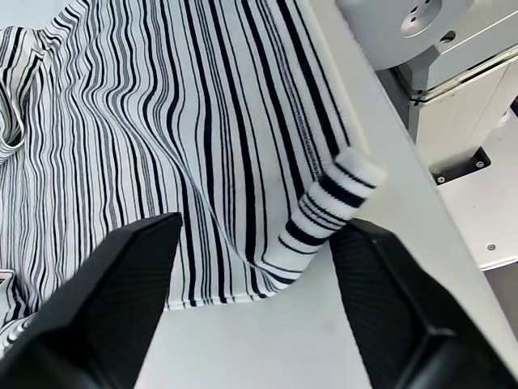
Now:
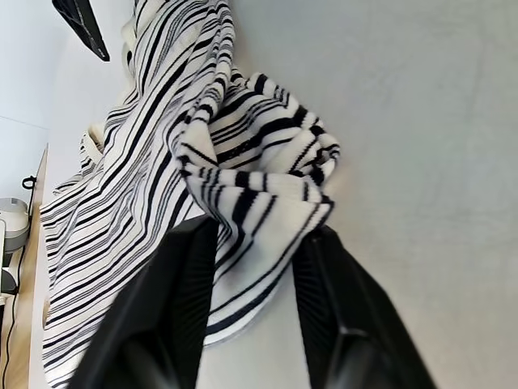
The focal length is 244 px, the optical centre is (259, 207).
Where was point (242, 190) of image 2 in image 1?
moved
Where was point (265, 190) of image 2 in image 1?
moved
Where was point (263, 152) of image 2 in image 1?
moved
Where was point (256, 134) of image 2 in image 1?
moved
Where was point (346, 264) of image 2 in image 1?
on the gripper
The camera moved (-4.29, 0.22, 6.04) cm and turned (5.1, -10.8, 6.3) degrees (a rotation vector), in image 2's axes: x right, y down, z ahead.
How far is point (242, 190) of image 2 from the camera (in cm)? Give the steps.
Match in image 1: it moved, so can't triangulate
Depth by eye ≈ 8.2 cm
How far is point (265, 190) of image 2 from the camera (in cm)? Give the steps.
Match in image 1: it moved, so can't triangulate
Depth by eye ≈ 8.1 cm
